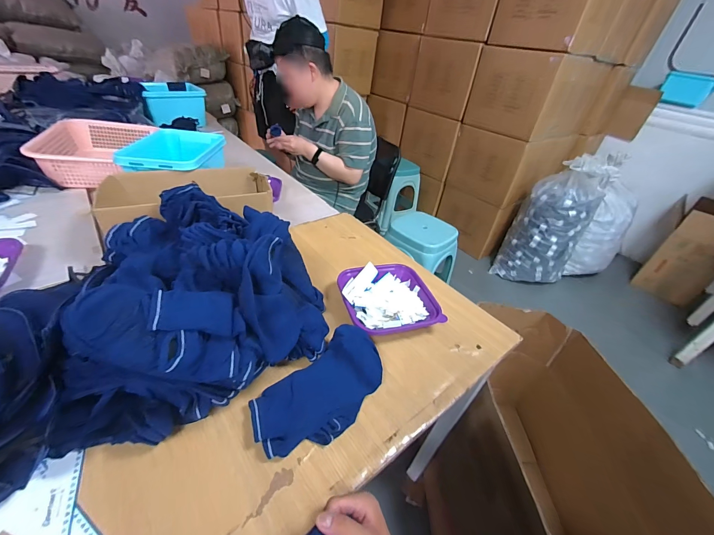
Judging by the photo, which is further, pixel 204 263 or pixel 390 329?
pixel 390 329

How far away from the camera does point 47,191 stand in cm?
83.3

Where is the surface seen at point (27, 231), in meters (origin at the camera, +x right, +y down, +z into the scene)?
(-0.746, -0.081, 0.691)

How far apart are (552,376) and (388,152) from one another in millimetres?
1222

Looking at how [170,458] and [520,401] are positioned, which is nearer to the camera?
[170,458]

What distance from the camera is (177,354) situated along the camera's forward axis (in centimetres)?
35.4

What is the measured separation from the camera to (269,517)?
0.350 metres

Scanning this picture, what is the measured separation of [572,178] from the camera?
1.685 meters

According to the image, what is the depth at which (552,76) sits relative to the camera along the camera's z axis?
4.880 ft

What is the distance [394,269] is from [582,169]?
5.053ft

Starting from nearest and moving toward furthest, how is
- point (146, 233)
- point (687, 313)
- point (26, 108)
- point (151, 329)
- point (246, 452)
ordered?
point (151, 329) < point (246, 452) < point (146, 233) < point (26, 108) < point (687, 313)

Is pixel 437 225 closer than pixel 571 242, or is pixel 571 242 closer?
pixel 437 225

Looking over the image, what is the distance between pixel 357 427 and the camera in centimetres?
44.4

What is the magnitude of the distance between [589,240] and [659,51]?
4.093ft

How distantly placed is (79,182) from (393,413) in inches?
40.54

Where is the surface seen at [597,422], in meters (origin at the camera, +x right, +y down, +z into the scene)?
(0.714, 0.462, 0.907)

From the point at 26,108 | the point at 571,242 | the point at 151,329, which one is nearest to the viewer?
the point at 151,329

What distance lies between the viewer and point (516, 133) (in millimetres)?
1675

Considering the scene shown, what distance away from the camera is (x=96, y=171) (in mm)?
875

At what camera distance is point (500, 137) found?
1757 mm

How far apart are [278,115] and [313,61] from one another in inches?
34.50

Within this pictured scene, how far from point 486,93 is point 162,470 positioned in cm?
210.7

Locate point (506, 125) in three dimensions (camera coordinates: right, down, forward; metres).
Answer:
(0.838, -0.797, 1.711)
